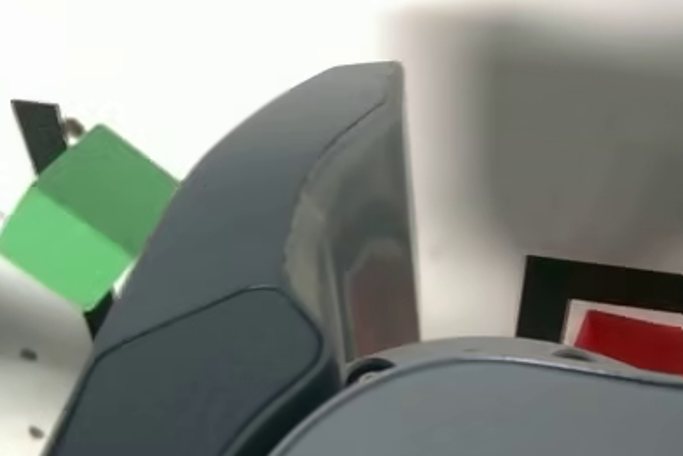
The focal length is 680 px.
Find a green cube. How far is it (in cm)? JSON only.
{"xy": [81, 226], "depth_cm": 21.7}
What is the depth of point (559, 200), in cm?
22.5
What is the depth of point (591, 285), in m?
0.241
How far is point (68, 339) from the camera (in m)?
0.317
